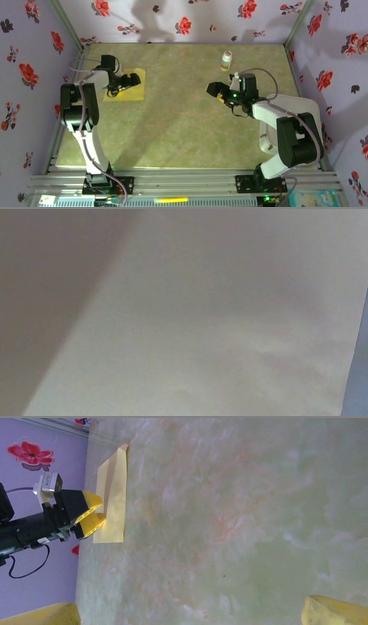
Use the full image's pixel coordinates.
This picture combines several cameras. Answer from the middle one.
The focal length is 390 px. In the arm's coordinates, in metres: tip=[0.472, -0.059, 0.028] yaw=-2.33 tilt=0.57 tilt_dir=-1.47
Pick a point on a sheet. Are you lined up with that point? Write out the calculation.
Sheet: at (190, 297)
Spot straight below the gripper: (165, 389)
Error right in the image: about 0.007 m
Error up in the image: about 0.026 m
Image right, in the arm's axes = (cos(yaw), sin(yaw)) = (cos(-2.33), sin(-2.33)) = (-0.688, -0.725)
Image up, in the arm's axes = (-sin(yaw), cos(yaw)) = (0.725, -0.688)
Move = error right * image right + error up * image up = 0.007 * (-0.688, -0.725) + 0.026 * (0.725, -0.688) = (0.014, -0.023) m
Goal = tip + move = (0.472, -0.059) + (0.014, -0.023) = (0.486, -0.082) m
Distance to move = sqrt(0.014^2 + (-0.023)^2) = 0.027 m
Lined up (within 0.02 m)? 0.027 >= 0.02, so no
